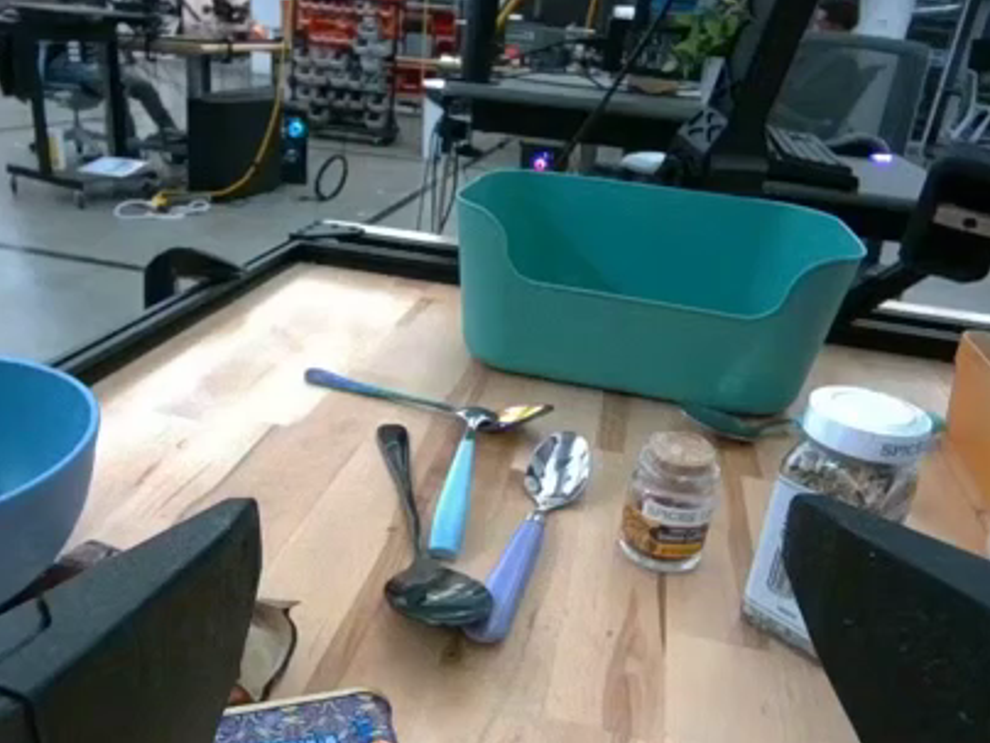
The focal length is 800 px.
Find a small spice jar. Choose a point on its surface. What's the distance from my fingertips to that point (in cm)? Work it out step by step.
Where the fingertips would meet: pixel (527, 530), depth: about 11.0 cm
Small spice jar: pixel (672, 496), depth: about 35.7 cm
Forward = object depth - fingertip depth = 35.7 - 11.0 = 24.7 cm
Right of the fingertips: about 8.9 cm
Down from the fingertips: about 2.8 cm
Distance = sqrt(forward^2 + right^2 + down^2) = sqrt(24.7^2 + 8.9^2 + 2.8^2) = 26.4 cm
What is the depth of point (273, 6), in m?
4.70
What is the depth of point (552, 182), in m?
0.66
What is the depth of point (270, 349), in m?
0.58
